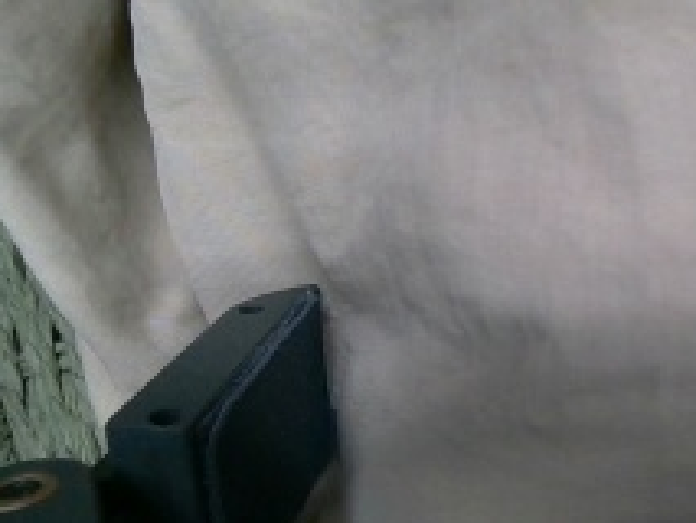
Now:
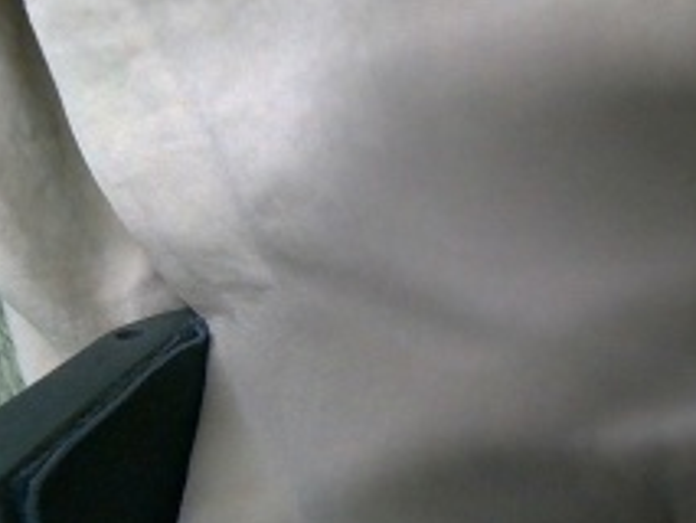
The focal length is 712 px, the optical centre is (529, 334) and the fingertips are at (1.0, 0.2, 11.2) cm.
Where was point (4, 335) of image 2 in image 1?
[43, 357]
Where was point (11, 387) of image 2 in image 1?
[42, 403]
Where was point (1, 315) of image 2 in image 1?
[40, 341]
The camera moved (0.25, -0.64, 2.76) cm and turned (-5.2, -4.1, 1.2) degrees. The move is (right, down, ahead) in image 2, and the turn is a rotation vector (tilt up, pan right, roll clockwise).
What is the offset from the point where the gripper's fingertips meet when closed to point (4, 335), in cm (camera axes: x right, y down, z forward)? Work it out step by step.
In image 1: (43, 357)
Lens distortion: small
Without the rotation = (43, 357) rotated by (5.2, 4.1, -1.2) degrees = (114, 302)
Parallax in x = 114 - 4 = 110 px
Pixels from centre = 114 - 529 = -415 px
Depth = (focal length * move right - pixels from centre * move ahead) / parallax = (712 * 0.25 - (-415) * 2.76) / 110 = (178 - (-1145.4)) / 110 = 1323.4 / 110 = 12.0 cm
Right of the camera = (x - centre x) * depth / focal length = (4 - 529) * 12.0 / 712 = -8.8 cm
Down from the camera = (y - centre y) * depth / focal length = (335 - 334) * 12.0 / 712 = 0.0 cm
Offset = (right, down, depth) - fingertips = (-8.8, 0.0, 12.0) - (1.0, 0.2, 11.2) = (-9.8, -0.2, 0.8) cm
Between the fingers? no
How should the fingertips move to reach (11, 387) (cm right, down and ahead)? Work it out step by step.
In image 1: (42, 403)
Lens distortion: small
Without the rotation = (42, 403) rotated by (5.2, 4.1, -1.2) degrees = (116, 346)
Parallax in x = 116 - 11 = 105 px
Pixels from centre = 116 - 529 = -413 px
Depth = (focal length * move right - pixels from centre * move ahead) / parallax = (712 * 0.25 - (-413) * 2.76) / 105 = (178 - (-1139.88)) / 105 = 1317.88 / 105 = 12.6 cm
Right of the camera = (x - centre x) * depth / focal length = (11 - 529) * 12.6 / 712 = -9.2 cm
Down from the camera = (y - centre y) * depth / focal length = (387 - 334) * 12.6 / 712 = 0.9 cm
Offset = (right, down, depth) - fingertips = (-9.2, 0.9, 12.6) - (1.0, 0.2, 11.2) = (-10.2, 0.7, 1.4) cm
Between the fingers? no
